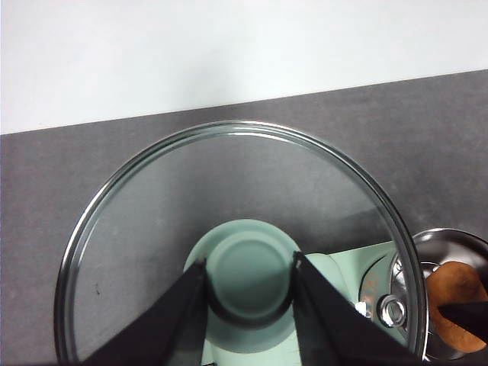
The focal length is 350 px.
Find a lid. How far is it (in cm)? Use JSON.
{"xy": [214, 174], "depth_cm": 53.2}
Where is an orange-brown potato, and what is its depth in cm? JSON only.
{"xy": [454, 284], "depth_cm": 37.3}
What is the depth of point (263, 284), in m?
0.10
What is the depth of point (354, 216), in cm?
54.0
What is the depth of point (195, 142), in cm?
17.2
